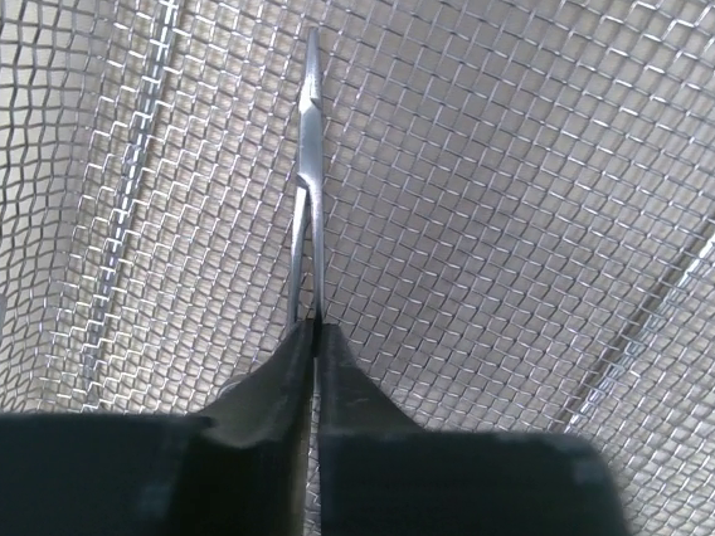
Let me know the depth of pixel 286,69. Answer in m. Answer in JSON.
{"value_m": 0.129}

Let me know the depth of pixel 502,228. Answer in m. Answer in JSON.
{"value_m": 0.141}

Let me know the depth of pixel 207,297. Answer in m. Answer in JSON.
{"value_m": 0.156}

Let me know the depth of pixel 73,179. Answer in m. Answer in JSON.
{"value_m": 0.143}

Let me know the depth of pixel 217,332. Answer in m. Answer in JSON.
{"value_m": 0.160}

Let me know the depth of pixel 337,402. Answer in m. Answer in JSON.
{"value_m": 0.086}

